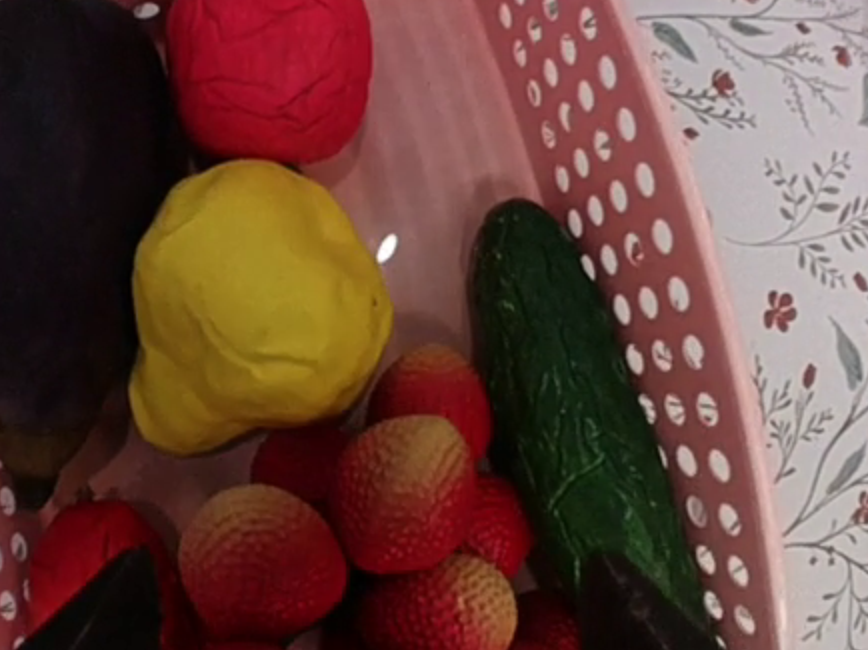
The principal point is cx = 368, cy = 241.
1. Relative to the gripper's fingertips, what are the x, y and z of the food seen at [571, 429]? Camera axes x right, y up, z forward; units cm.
(5.3, 0.2, 7.6)
